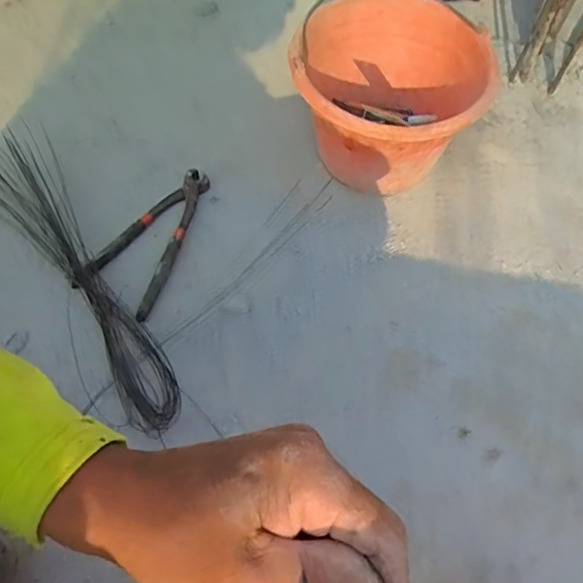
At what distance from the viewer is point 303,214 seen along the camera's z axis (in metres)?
0.747

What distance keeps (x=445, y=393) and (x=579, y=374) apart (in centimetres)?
15.7

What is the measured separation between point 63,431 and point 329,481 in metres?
0.107

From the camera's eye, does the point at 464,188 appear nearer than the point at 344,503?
No

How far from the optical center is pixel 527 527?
1.837ft

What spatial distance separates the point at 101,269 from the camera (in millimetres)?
724

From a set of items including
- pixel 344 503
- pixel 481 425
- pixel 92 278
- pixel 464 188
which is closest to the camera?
pixel 344 503

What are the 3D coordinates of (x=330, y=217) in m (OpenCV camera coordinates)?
(0.051, -0.096, 0.743)

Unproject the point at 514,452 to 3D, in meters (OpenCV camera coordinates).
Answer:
(0.231, 0.167, 0.596)

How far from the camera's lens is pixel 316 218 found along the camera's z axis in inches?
29.28

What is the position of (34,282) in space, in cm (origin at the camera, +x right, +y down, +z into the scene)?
(-33.1, -1.1, 73.5)

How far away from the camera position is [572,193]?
769 millimetres

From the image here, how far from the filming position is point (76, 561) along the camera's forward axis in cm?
55.3

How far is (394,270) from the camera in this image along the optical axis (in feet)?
2.302

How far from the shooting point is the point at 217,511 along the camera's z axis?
0.197m

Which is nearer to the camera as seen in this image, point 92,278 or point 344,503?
point 344,503

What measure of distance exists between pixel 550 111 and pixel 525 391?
0.438 metres

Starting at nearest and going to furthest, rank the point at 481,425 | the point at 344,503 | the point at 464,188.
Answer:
1. the point at 344,503
2. the point at 481,425
3. the point at 464,188

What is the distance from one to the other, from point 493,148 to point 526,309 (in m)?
0.255

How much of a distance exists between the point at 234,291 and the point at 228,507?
0.486 metres

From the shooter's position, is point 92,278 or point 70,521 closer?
point 70,521

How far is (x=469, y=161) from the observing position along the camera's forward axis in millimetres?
794

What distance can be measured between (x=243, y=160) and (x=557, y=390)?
484 mm
